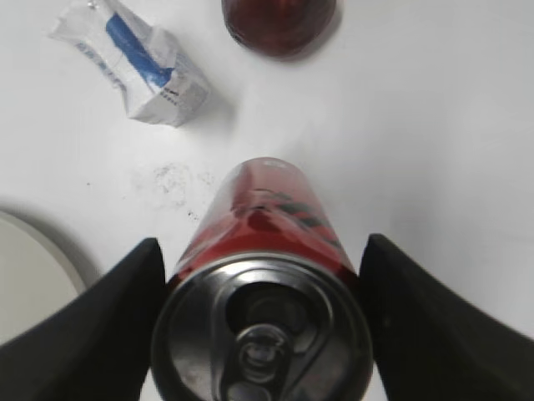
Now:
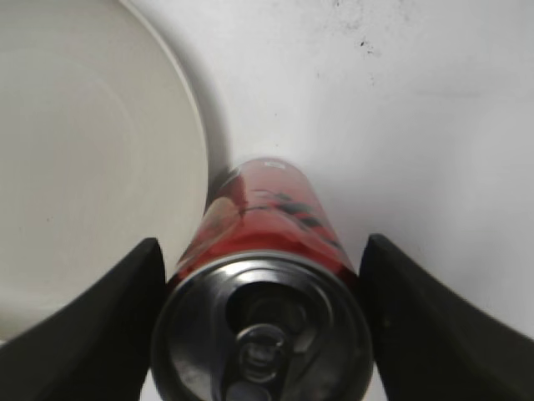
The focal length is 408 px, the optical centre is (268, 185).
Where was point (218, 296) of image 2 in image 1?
moved
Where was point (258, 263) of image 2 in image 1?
moved
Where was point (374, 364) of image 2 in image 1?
on the gripper
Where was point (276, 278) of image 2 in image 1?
moved
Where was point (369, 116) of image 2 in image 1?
hidden
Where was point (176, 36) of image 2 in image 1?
[57, 228]
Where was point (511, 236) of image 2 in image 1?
hidden
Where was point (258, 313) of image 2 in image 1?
on the gripper
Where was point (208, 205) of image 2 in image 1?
hidden
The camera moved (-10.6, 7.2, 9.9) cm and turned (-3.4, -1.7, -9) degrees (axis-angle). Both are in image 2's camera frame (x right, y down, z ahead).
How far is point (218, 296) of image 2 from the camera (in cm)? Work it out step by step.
In image 1: it moved, so can't triangulate
Depth by eye: about 9.5 cm
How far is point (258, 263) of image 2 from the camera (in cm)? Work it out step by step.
In image 1: it moved, so can't triangulate
Depth by eye: about 9.4 cm
